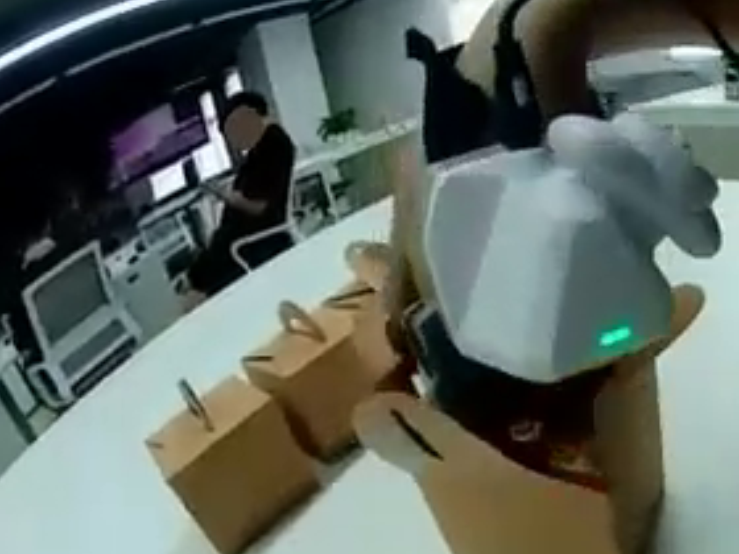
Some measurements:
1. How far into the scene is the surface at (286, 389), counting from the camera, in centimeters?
41
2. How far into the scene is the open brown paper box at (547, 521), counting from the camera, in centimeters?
21
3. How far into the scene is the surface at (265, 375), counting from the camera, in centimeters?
44
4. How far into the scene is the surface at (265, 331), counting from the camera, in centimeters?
82
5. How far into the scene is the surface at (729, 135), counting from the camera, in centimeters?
261
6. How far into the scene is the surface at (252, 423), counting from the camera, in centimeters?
38
